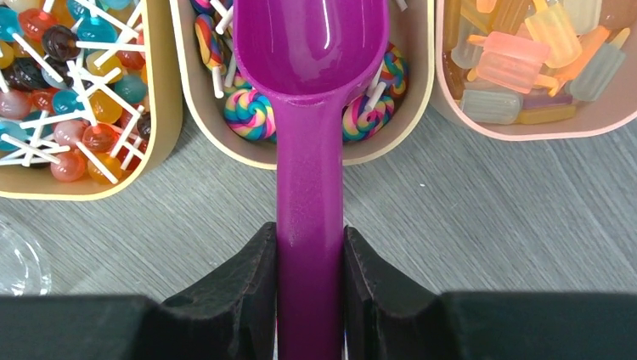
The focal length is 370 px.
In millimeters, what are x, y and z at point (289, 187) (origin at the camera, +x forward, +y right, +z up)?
(122, -10, -2)

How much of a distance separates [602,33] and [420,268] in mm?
147

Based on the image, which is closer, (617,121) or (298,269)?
(298,269)

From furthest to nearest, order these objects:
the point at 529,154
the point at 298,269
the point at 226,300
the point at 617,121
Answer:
1. the point at 529,154
2. the point at 617,121
3. the point at 298,269
4. the point at 226,300

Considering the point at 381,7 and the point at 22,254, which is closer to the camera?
the point at 381,7

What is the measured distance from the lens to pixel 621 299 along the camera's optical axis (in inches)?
1.35

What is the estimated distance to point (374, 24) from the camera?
132 millimetres

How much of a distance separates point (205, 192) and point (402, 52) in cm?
12.7

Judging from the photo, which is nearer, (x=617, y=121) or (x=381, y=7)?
(x=381, y=7)

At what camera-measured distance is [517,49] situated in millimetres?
164

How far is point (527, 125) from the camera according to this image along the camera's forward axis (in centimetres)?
17.6

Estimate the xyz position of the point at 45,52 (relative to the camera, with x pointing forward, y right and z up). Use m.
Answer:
(0.166, -0.123, 0.058)

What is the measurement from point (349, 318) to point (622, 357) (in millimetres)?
77

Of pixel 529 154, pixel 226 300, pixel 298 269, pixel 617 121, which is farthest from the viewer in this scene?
pixel 529 154

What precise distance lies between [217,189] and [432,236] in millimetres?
127

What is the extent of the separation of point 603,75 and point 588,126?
0.099 ft

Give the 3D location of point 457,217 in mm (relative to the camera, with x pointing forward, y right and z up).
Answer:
(212, 81, -22)

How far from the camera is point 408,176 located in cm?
20.6

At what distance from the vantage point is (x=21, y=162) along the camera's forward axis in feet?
0.561

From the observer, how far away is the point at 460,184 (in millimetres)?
207

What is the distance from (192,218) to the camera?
0.209 metres

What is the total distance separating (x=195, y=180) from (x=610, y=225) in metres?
0.243

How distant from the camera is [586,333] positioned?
3.2 cm
